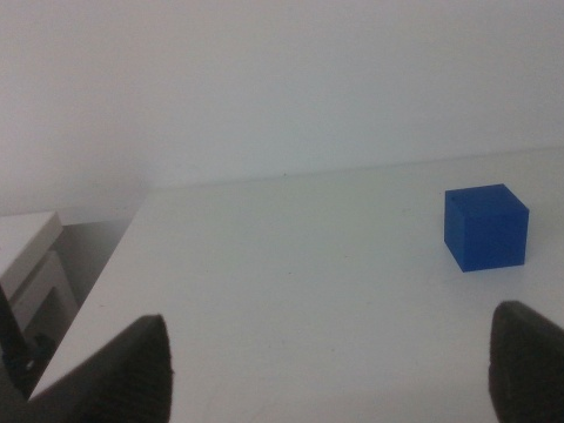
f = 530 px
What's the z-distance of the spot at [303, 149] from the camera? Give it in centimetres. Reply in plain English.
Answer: Close to 63.7 centimeters.
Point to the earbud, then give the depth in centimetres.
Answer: I can't answer that: there isn't an earbud in the photo.
